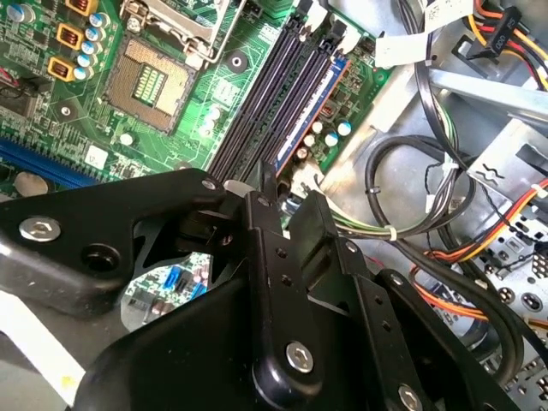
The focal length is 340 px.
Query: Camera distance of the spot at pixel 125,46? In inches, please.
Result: approximately 7.2 in
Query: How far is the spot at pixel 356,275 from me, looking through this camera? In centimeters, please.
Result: approximately 9.9 cm
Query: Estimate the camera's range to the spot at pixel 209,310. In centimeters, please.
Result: approximately 7.3 cm
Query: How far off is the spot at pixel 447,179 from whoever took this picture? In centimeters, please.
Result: approximately 19.0 cm
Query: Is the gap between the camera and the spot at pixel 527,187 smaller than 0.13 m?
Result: no
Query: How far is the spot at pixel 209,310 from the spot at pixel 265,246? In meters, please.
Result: approximately 0.024 m
